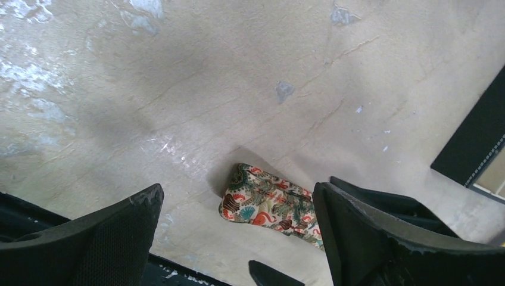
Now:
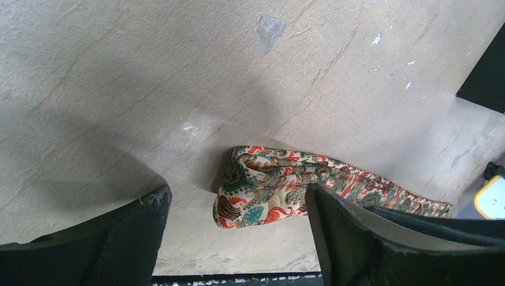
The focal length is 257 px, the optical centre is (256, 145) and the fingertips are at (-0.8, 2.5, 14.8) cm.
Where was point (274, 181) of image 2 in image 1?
[267, 187]
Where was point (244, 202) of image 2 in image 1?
[243, 199]
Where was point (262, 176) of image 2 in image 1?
[259, 181]
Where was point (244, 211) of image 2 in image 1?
[242, 207]
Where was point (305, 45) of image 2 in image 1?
[306, 104]
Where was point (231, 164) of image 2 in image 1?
[238, 170]
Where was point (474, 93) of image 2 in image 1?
[447, 169]
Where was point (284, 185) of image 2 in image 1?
[273, 195]
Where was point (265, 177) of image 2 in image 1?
[261, 182]
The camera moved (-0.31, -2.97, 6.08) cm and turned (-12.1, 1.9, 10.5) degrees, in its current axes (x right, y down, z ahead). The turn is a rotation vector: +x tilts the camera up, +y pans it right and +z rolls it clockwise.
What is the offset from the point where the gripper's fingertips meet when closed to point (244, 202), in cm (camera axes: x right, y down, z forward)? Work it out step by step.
Same point in image 1: (243, 199)
Lens distortion: small
With the camera's turn undone = (243, 199) rotated by (12.1, -1.9, -10.5) degrees = (240, 146)
Disparity in y = 146 - 202 = -56 px
Pixels from centre = 146 - 145 = 1 px
Depth = (focal length * move down - pixels from centre * move ahead) / disparity = (257 * (-2.97) - 1 * 6.08) / (-56) = (-763.29 - 6.08) / (-56) = -769.37 / (-56) = 13.7 cm
Right of the camera = (x - centre x) * depth / focal length = (244 - 256) * 13.7 / 257 = -0.6 cm
Down from the camera = (y - centre y) * depth / focal length = (202 - 145) * 13.7 / 257 = 3.0 cm
From the fingertips = (right, down, depth) - fingertips = (-0.6, 3.0, 13.7) - (-0.8, 2.5, 14.8) = (0.2, 0.5, -1.1) cm
Between the fingers? yes
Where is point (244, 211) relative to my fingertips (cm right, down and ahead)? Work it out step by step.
Same point in image 1: (242, 207)
Lens distortion: small
With the camera's turn undone = (242, 207) rotated by (12.1, -1.9, -10.5) degrees = (240, 154)
Disparity in y = 154 - 211 = -57 px
Pixels from centre = 154 - 145 = 9 px
Depth = (focal length * move down - pixels from centre * move ahead) / disparity = (257 * (-2.97) - 9 * 6.08) / (-57) = (-763.29 - 54.72) / (-57) = -818.01 / (-57) = 14.4 cm
Right of the camera = (x - centre x) * depth / focal length = (244 - 256) * 14.4 / 257 = -0.7 cm
Down from the camera = (y - centre y) * depth / focal length = (211 - 145) * 14.4 / 257 = 3.7 cm
From the fingertips = (right, down, depth) - fingertips = (-0.7, 3.7, 14.4) - (-0.8, 2.5, 14.8) = (0.1, 1.2, -0.4) cm
Between the fingers? yes
